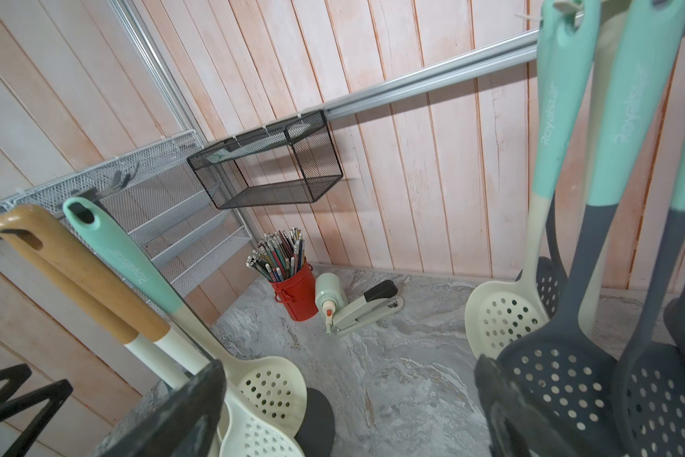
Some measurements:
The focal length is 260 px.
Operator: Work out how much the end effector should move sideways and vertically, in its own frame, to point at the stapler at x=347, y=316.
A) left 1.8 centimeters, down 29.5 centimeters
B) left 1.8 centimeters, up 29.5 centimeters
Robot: A
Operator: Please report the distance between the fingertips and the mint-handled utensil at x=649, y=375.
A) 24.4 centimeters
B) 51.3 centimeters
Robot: A
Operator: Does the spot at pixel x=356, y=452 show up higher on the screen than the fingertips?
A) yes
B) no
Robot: B
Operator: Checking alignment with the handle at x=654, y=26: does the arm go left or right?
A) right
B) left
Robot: A
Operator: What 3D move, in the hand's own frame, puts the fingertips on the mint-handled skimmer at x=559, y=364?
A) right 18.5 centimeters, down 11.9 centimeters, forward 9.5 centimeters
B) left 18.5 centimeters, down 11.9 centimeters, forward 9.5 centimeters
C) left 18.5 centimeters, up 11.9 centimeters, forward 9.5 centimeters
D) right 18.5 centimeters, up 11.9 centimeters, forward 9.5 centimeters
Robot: A
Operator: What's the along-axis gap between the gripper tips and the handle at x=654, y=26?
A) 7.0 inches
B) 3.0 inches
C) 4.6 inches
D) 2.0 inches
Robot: B
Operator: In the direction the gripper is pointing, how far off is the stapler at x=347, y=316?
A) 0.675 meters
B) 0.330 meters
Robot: B
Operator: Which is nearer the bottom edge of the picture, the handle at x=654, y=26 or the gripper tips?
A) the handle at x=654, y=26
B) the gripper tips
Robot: B
